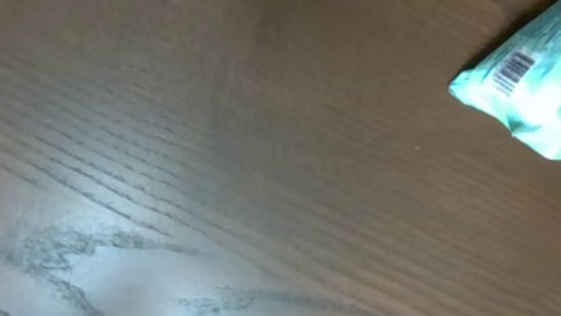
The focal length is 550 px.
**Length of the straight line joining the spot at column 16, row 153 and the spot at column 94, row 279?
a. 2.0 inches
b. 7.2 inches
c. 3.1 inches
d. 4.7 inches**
c

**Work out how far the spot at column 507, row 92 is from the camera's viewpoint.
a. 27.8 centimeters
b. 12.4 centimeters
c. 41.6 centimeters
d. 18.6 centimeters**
a

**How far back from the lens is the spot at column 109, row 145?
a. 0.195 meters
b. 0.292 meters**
b

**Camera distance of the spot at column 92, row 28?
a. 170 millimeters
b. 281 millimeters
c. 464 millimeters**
b

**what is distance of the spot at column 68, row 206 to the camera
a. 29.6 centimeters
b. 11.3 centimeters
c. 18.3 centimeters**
a

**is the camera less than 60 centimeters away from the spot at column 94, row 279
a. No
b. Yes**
b

